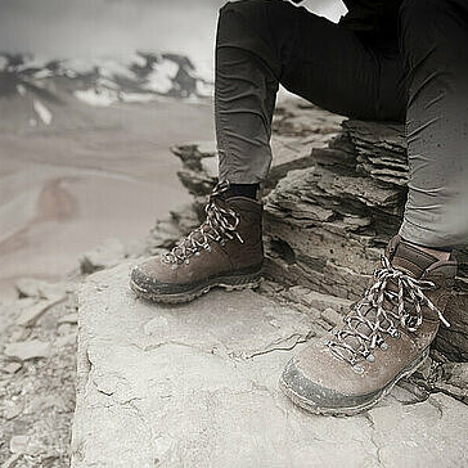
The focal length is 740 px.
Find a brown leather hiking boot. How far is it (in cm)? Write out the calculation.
Location: (374, 336)
Edge pixels: (309, 410), (451, 259)
Span in pixels = sqrt((451 - 309)**2 + (410 - 259)**2) = 207 px
True span ~ 29.0 cm
Depth = focal length * true span / span in pixels = 740 * 29.0 / 207 = 103.7 cm
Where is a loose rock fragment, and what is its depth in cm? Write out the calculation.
Location: (27, 350)
Edge pixels: (4, 351), (50, 349)
Span in pixels = sqrt((50 - 4)**2 + (351 - 349)**2) = 46 px
True span ~ 10.4 cm
Depth = focal length * true span / span in pixels = 740 * 10.4 / 46 = 167.3 cm
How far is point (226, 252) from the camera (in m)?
1.32
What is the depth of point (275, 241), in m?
1.46
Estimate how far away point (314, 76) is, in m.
1.29
